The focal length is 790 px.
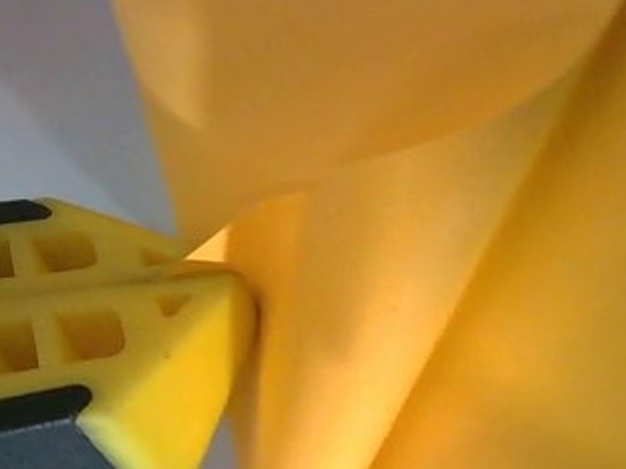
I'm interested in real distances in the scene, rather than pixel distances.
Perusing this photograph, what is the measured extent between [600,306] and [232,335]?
6.0 cm

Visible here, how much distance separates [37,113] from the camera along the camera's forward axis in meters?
0.192

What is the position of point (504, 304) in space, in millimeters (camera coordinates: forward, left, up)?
(100, -24, -9)

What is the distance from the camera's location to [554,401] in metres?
0.098

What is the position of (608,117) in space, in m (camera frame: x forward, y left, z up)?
(0.086, -0.031, 0.012)

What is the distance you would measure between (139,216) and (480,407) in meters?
0.087

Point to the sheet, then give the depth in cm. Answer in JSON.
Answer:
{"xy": [435, 27], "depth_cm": 10.0}

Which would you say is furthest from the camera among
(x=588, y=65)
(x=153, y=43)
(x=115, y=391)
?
(x=153, y=43)

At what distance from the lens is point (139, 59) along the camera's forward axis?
5.97 inches

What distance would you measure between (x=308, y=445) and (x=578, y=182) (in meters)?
0.061

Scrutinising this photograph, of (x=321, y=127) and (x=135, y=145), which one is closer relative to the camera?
(x=321, y=127)

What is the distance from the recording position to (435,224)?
0.326ft

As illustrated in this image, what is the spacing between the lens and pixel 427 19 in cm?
10.1

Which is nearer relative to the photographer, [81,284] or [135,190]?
[81,284]

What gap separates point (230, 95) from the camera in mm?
133

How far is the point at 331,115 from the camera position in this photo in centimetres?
11.6

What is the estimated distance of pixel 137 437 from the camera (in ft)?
0.365

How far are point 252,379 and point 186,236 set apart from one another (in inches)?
1.26
